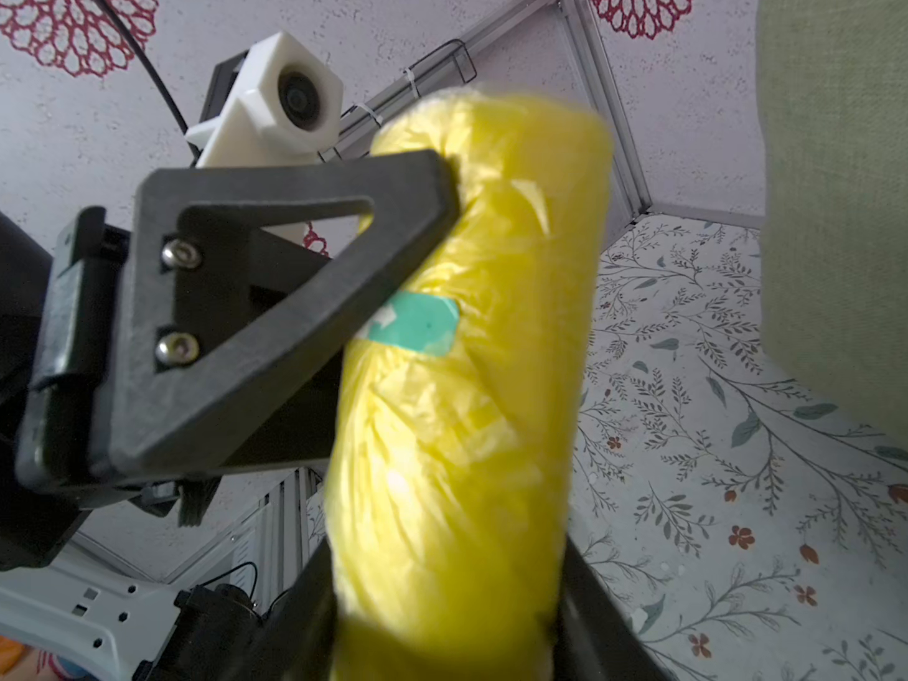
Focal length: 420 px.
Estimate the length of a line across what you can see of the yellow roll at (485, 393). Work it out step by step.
Physical span ~ 4.4 cm
Edge pixels: (342, 376), (576, 404)
Span in pixels = sqrt((576 - 342)**2 + (404 - 376)**2) = 236 px
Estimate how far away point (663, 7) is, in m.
0.534
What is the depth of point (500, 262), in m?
0.075
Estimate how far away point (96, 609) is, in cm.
31.8
